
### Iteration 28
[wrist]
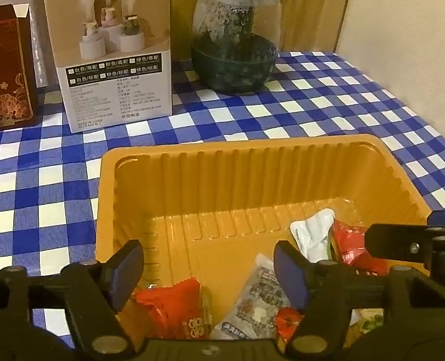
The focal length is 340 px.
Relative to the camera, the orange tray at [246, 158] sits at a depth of 30 centimetres.
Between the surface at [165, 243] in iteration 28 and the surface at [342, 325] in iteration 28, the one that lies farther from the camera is the surface at [165, 243] in iteration 28.

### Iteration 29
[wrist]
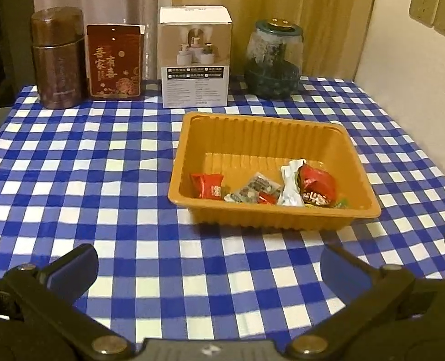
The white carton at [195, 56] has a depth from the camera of 60 centimetres.

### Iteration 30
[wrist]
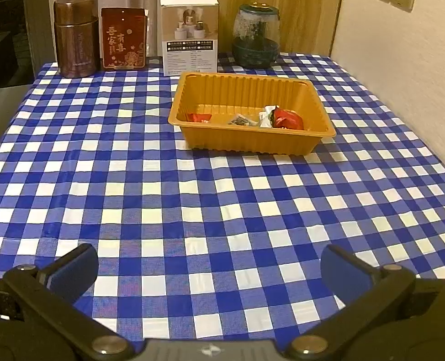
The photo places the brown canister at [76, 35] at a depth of 69 centimetres.
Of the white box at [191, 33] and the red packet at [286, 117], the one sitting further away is the white box.
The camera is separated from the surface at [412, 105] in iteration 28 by 52 centimetres.
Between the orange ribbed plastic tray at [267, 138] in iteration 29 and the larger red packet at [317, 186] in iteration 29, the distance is 12 centimetres.
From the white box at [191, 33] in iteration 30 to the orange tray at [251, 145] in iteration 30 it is 35 centimetres.
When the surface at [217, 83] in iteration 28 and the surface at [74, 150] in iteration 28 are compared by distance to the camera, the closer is the surface at [74, 150] in iteration 28.
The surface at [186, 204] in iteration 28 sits 31 centimetres from the camera.
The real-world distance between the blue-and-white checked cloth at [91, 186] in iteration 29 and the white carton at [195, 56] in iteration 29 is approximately 31 centimetres.
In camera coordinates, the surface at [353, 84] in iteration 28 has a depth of 55 centimetres.
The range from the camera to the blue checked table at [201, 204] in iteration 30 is 48 centimetres.
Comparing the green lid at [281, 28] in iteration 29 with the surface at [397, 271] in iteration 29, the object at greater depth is the green lid at [281, 28] in iteration 29.
